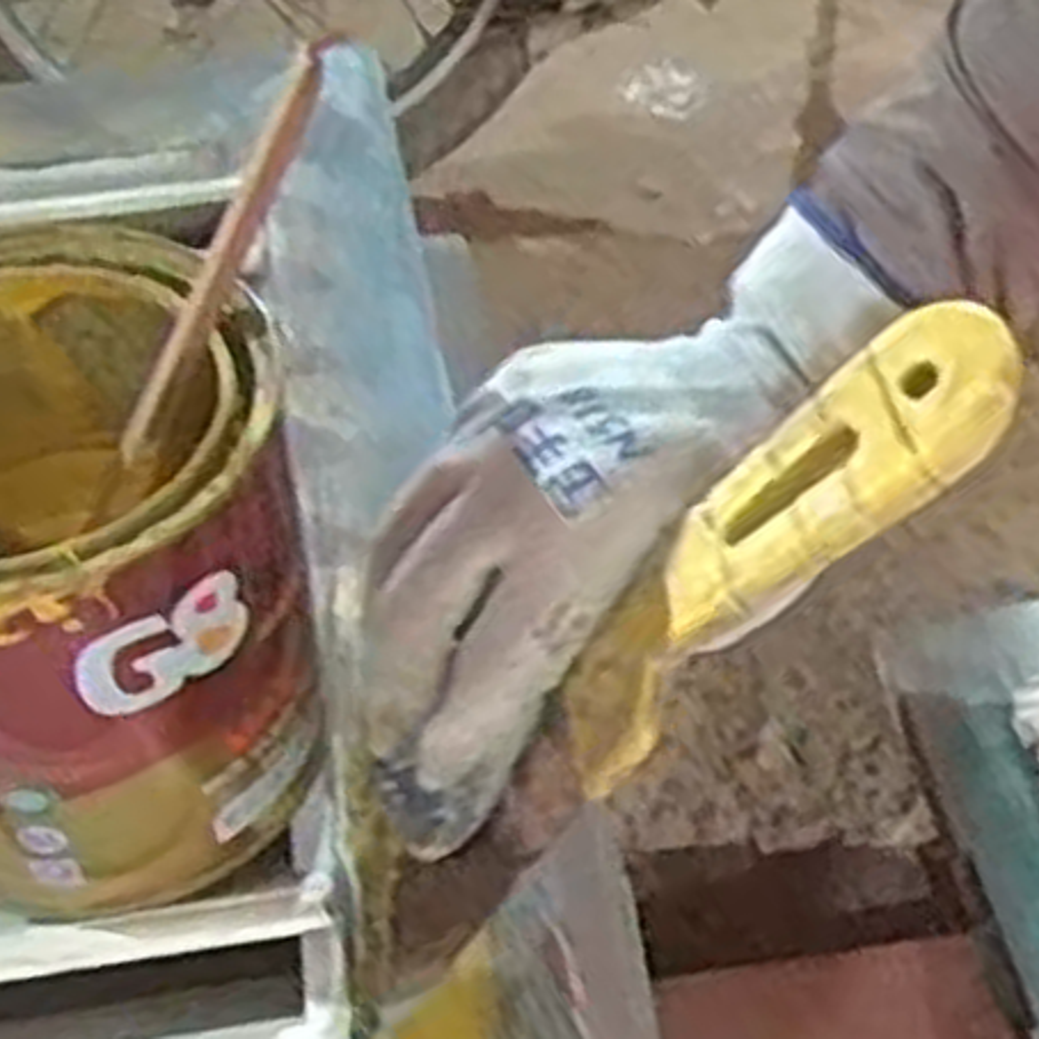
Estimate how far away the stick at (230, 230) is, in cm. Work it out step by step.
Endpoints: (325, 37), (130, 466)
Physical size ≈ 10.0 cm
Size in the image = √((325 - 130)² + (466 - 37)²) = 471 px
Focal length ≈ 1690 px
Distance = focal length × physical size / size in the image = 1690 × 10.0 / 471 = 35.9 cm
